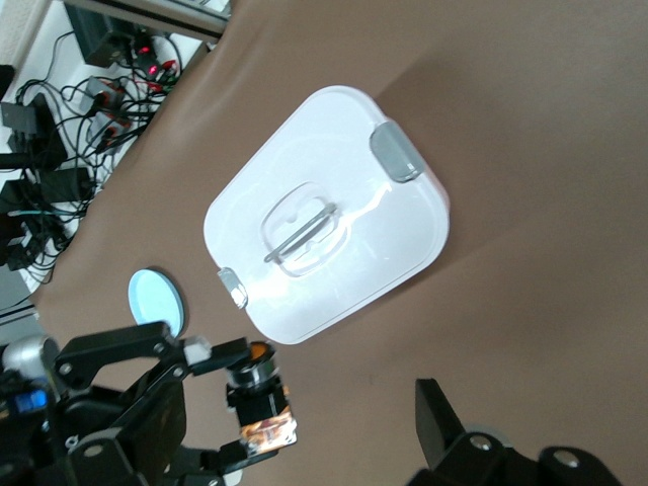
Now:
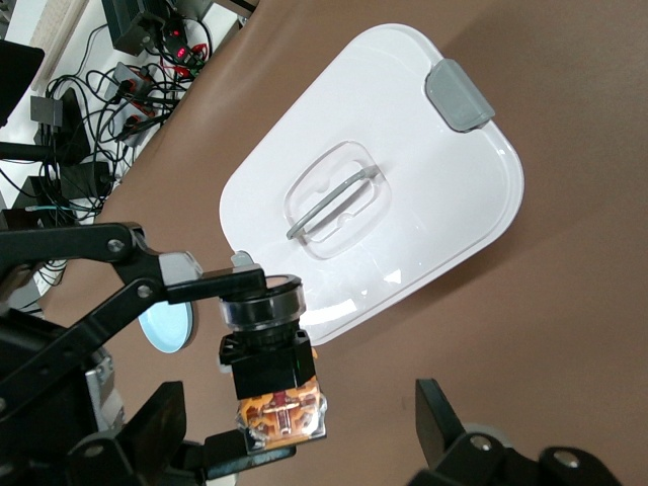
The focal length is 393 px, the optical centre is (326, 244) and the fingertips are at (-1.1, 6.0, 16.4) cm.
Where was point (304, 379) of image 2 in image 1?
[280, 410]
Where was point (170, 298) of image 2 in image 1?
[194, 371]
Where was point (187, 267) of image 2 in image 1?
[203, 352]
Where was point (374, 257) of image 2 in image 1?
[336, 277]
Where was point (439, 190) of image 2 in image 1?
[384, 227]
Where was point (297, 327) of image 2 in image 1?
[274, 379]
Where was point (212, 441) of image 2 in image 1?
[224, 449]
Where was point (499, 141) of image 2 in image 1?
[428, 189]
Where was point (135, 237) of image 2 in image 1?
[167, 336]
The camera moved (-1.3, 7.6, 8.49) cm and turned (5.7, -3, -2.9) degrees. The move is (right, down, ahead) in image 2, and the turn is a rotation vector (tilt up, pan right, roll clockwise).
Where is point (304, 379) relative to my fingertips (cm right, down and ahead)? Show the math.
Same point in image 1: (280, 410)
Lens distortion: small
Corrected for the turn = (280, 410) rotated by (-5.7, 3, 2.9) degrees = (289, 455)
Parallax in y = 455 - 379 = 76 px
Pixels from centre = 455 - 244 = 211 px
Depth = (focal length * move down - pixels from centre * move ahead) / parallax = (393 * 7.6 - 211 * 8.49) / 76 = (2986.8 - 1791.39) / 76 = 1195.41 / 76 = 15.7 cm
Right of the camera = (x - centre x) * depth / focal length = (304 - 326) * 15.7 / 393 = -0.9 cm
Down from the camera = (y - centre y) * depth / focal length = (379 - 244) * 15.7 / 393 = 5.4 cm
Offset = (right, down, depth) - fingertips = (-0.9, 5.4, 15.7) - (-1.1, 6.0, 16.4) = (0.2, -0.6, -0.7) cm
Between the fingers? yes
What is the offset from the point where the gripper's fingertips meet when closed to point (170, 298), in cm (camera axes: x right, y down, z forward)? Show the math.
Same point in image 1: (194, 371)
Lens distortion: small
Corrected for the turn = (194, 371) rotated by (-5.7, 3, 2.9) degrees = (205, 407)
Parallax in y = 407 - 298 = 109 px
Pixels from centre = 407 - 244 = 163 px
Depth = (focal length * move down - pixels from centre * move ahead) / parallax = (393 * 7.6 - 163 * 8.49) / 109 = (2986.8 - 1383.87) / 109 = 1602.93 / 109 = 14.7 cm
Right of the camera = (x - centre x) * depth / focal length = (170 - 326) * 14.7 / 393 = -5.8 cm
Down from the camera = (y - centre y) * depth / focal length = (298 - 244) * 14.7 / 393 = 2.0 cm
Offset = (right, down, depth) - fingertips = (-5.8, 2.0, 14.7) - (-1.1, 6.0, 16.4) = (-4.7, -4.0, -1.7) cm
Between the fingers? no
